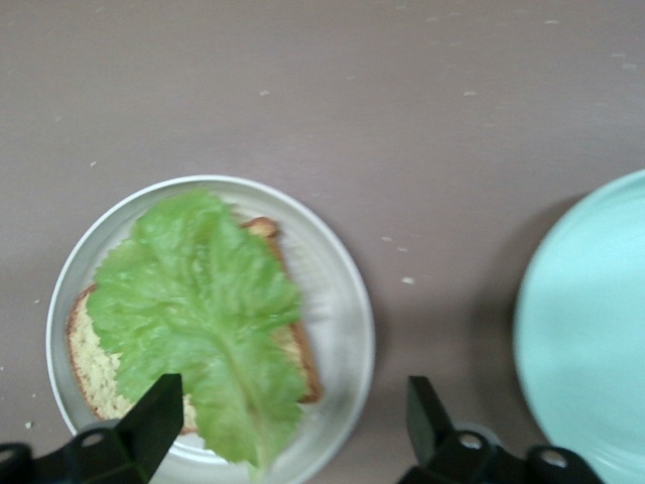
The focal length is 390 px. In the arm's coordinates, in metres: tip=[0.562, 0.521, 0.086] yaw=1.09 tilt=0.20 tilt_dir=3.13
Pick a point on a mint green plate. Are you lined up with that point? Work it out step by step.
Mint green plate: pixel (581, 303)
Spot straight below the gripper: (320, 344)
Offset right in the image: about 0.162 m
Offset up in the image: about 0.026 m
Image right, in the arm's axes = (cos(yaw), sin(yaw)) = (cos(1.09), sin(1.09)) = (0.462, 0.887)
Image up, in the arm's axes = (-sin(yaw), cos(yaw)) = (-0.887, 0.462)
Move = offset right * image right + offset up * image up = 0.162 * (0.462, 0.887) + 0.026 * (-0.887, 0.462) = (0.052, 0.156) m
Goal = tip + move = (0.562, 0.521) + (0.052, 0.156) = (0.614, 0.677) m
Distance to move = sqrt(0.052^2 + 0.156^2) = 0.164 m
Lined up (within 0.02 m)? 0.164 >= 0.02, so no
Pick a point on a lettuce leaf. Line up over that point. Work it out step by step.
Lettuce leaf: pixel (191, 296)
Spot straight below the gripper: (320, 344)
Offset right in the image: about -0.071 m
Offset up in the image: about 0.034 m
Image right, in the arm's axes = (cos(yaw), sin(yaw)) = (cos(1.09), sin(1.09)) = (0.462, 0.887)
Image up, in the arm's axes = (-sin(yaw), cos(yaw)) = (-0.887, 0.462)
Move = offset right * image right + offset up * image up = -0.071 * (0.462, 0.887) + 0.034 * (-0.887, 0.462) = (-0.063, -0.047) m
Goal = tip + move = (0.562, 0.521) + (-0.063, -0.047) = (0.499, 0.474) m
Distance to move = sqrt((-0.063)^2 + (-0.047)^2) = 0.079 m
Already lined up (within 0.02 m)? 0.079 >= 0.02, so no
